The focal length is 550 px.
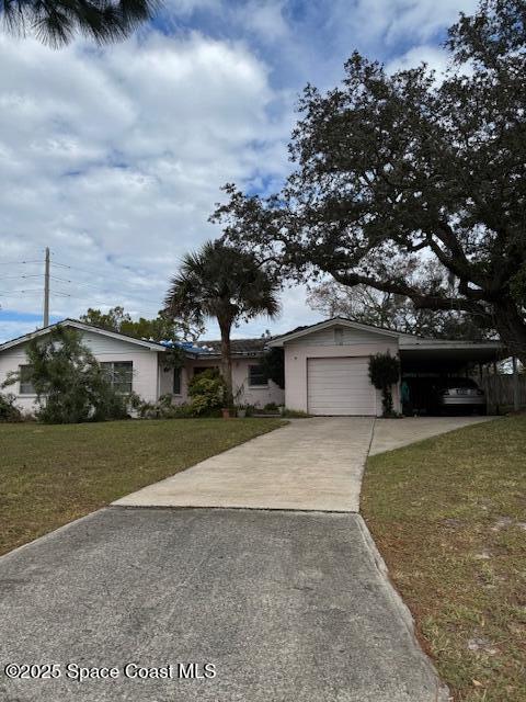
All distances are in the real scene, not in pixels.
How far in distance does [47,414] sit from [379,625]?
16.7 meters

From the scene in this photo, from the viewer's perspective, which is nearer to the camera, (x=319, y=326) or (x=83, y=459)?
(x=83, y=459)

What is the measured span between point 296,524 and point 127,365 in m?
17.7

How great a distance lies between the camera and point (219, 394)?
61.7 ft

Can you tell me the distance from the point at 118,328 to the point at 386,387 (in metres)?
30.8

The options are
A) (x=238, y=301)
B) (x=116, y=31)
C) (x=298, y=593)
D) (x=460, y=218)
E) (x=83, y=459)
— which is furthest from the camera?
(x=238, y=301)

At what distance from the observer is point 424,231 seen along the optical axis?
44.5 feet

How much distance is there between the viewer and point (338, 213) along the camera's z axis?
13.2m

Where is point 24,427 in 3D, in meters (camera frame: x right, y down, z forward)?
(-7.40, 2.36, 17.05)

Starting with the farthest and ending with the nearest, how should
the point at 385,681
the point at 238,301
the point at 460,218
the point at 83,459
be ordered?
the point at 238,301, the point at 460,218, the point at 83,459, the point at 385,681

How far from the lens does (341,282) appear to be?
16.5 meters

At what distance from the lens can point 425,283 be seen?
28344mm

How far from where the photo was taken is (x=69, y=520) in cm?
547

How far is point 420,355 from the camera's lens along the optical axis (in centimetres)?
2164

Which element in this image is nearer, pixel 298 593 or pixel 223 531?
pixel 298 593

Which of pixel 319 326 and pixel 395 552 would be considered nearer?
pixel 395 552

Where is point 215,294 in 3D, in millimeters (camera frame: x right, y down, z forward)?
(-1637, -1938, 18859)

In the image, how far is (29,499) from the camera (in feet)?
20.8

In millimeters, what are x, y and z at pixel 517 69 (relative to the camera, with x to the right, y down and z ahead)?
(5340, -5891, 11508)

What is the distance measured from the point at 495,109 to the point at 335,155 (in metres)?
3.45

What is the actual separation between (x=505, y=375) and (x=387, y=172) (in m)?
15.7

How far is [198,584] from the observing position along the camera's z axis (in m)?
3.80

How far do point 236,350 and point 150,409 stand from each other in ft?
16.3
